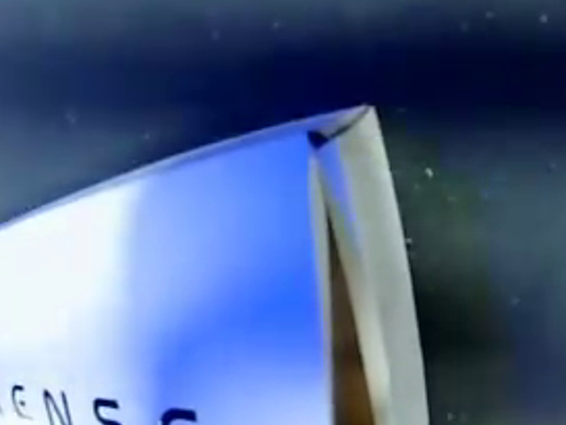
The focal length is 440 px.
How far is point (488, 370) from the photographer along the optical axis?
0.415 feet

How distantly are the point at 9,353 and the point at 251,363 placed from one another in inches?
4.01

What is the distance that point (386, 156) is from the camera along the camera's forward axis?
11.2cm

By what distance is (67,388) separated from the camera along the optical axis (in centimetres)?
10.9

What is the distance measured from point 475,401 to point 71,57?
18.4cm

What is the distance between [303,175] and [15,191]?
0.156 metres

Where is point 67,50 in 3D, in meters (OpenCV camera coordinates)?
(-0.071, -0.060, 0.130)

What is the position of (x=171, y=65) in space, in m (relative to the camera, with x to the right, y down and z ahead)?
(-0.031, -0.045, 0.121)

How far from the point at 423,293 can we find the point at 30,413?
0.456ft

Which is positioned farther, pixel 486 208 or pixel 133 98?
pixel 133 98

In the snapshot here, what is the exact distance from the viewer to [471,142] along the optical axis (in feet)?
0.334

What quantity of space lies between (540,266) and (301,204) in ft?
0.251

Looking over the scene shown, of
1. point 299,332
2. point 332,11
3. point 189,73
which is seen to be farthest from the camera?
point 189,73

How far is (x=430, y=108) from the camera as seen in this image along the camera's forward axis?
10.2cm

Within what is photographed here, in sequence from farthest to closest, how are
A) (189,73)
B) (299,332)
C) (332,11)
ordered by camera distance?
1. (189,73)
2. (332,11)
3. (299,332)

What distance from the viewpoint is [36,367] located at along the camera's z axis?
116 mm

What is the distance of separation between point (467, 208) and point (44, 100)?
0.146 metres

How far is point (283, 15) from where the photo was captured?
10.5cm

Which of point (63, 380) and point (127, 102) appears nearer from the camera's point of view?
point (63, 380)

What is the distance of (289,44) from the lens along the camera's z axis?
0.354 feet

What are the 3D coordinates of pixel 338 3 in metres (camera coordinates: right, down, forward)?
(0.015, -0.053, 0.099)

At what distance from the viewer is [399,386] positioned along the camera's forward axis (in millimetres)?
103

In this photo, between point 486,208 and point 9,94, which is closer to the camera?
point 486,208
